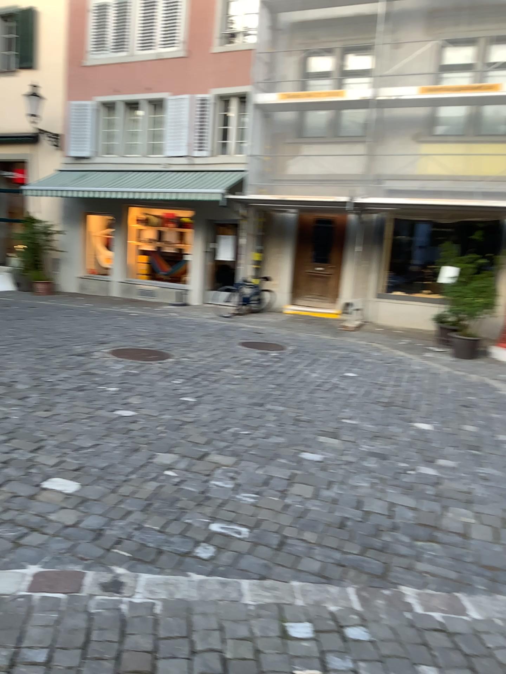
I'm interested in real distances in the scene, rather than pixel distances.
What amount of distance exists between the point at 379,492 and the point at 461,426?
193 centimetres

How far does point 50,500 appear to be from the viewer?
2.87 meters

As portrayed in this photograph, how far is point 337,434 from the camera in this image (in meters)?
4.41

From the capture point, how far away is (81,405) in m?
4.49

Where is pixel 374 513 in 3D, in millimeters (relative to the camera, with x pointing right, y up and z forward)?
(673, -1012, 3074)

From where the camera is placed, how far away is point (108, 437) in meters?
3.84

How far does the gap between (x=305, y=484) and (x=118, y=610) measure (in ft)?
5.11

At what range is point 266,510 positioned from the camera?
9.80 ft

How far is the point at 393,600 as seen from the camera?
231 centimetres

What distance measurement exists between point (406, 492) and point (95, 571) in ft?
6.32

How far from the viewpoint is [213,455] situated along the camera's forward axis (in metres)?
3.72

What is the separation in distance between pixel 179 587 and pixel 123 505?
750 millimetres

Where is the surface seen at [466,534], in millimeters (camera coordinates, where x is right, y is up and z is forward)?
(1128, -1079, 2938)

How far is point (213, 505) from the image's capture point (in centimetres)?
299

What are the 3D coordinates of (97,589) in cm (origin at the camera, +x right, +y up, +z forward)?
(-60, -101, 217)

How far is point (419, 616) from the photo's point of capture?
2219mm
